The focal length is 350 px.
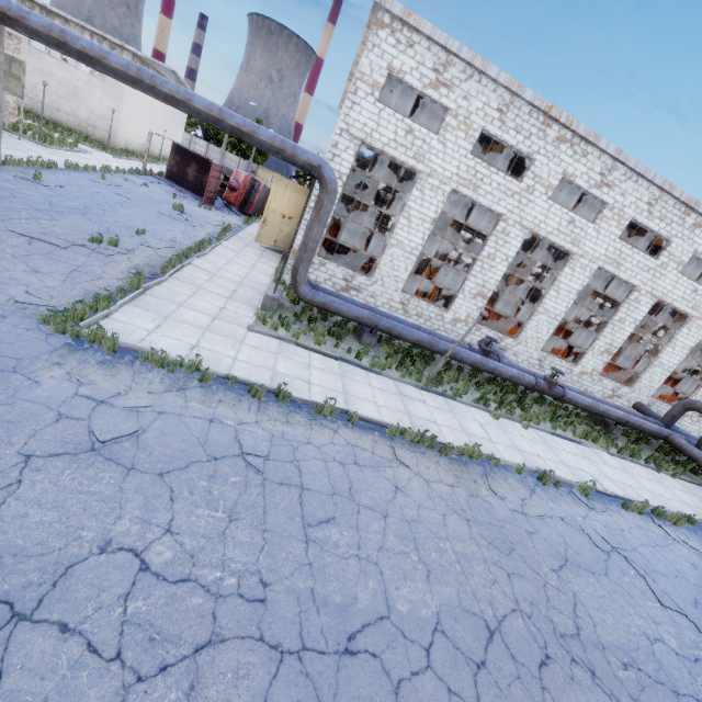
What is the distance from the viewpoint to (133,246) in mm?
12820

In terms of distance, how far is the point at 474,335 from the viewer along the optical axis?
19.0 m

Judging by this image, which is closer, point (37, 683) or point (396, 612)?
point (37, 683)

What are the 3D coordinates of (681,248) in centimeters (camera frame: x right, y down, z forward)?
(1708, -530, 1812)

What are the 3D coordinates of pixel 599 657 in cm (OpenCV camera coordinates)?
(391, 483, 553)

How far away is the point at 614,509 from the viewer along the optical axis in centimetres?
1032

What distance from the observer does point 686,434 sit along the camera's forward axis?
1914 centimetres

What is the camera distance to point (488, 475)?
9023 millimetres

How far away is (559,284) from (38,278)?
2091 cm

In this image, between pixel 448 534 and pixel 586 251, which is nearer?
pixel 448 534

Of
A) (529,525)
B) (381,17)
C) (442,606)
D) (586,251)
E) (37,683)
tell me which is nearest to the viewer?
(37,683)

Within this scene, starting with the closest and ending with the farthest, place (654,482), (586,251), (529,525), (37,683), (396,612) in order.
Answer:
(37,683), (396,612), (529,525), (654,482), (586,251)

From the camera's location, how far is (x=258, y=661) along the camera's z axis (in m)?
3.69

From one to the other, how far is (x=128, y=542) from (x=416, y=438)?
20.5 ft

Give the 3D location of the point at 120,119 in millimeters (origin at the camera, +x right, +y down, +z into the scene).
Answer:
(-20197, -20293, 30703)

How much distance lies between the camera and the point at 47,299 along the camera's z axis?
304 inches

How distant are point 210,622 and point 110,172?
27347 mm

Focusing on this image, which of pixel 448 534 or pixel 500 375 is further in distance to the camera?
pixel 500 375

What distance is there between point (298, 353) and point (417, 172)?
1033cm

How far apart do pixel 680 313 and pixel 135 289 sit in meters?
28.0

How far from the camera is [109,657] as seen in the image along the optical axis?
326 cm

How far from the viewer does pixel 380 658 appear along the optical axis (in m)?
4.20

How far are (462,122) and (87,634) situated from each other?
59.8 ft
